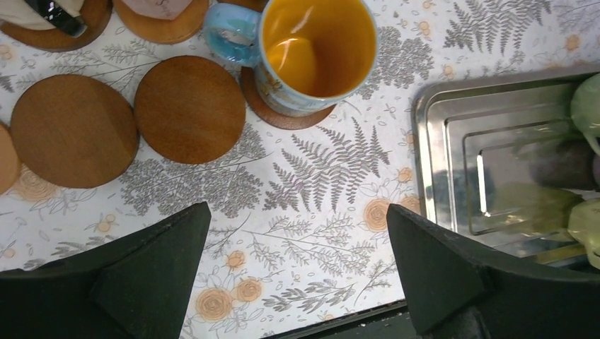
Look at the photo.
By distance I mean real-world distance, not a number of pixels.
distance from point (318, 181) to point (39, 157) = 27.6 cm
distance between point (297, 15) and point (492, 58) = 27.3 cm
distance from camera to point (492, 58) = 37.3 cm
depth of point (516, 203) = 39.6 cm
